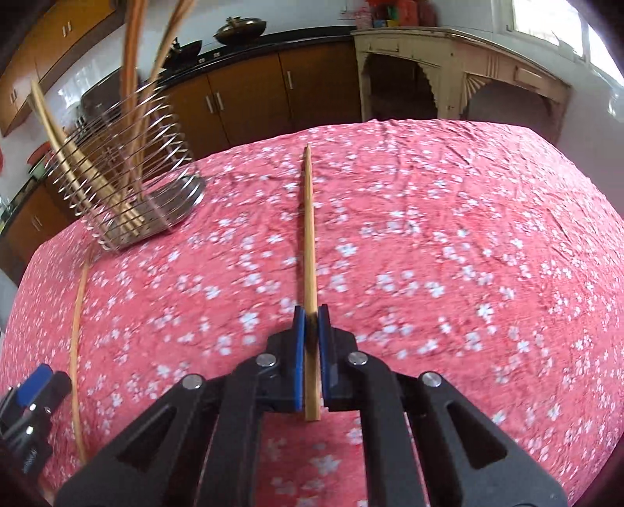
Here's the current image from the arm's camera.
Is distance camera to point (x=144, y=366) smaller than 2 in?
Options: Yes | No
No
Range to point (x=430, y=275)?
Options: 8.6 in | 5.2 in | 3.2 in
5.2 in
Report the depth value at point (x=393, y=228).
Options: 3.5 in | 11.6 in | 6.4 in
6.4 in
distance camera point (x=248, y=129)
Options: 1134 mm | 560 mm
1134 mm
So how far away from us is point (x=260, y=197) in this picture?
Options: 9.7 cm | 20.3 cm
20.3 cm
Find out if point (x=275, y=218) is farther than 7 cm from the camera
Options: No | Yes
Yes
